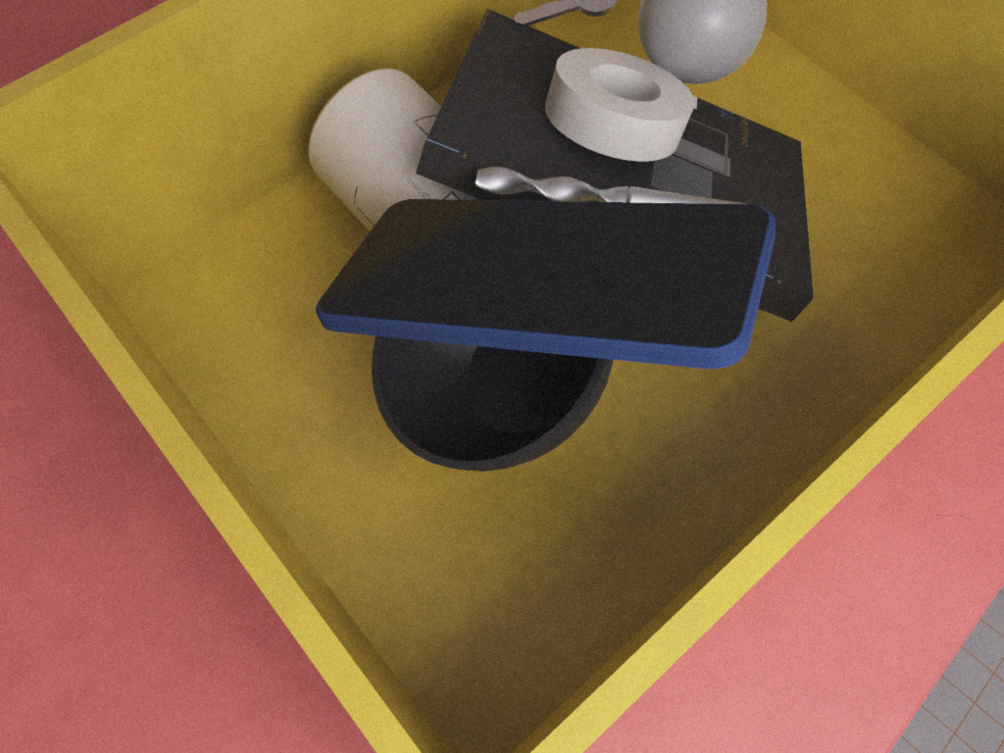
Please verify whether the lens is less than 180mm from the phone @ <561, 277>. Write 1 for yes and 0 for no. 0
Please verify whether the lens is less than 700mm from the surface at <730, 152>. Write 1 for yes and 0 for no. 1
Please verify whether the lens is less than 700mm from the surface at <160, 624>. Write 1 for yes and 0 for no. 1
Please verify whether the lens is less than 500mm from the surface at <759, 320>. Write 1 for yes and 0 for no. 1
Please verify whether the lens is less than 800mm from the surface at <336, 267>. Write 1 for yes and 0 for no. 1
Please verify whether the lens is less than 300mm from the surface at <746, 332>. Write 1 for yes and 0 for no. 1
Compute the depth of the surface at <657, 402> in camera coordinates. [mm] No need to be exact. 367
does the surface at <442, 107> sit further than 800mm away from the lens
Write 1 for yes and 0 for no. 0
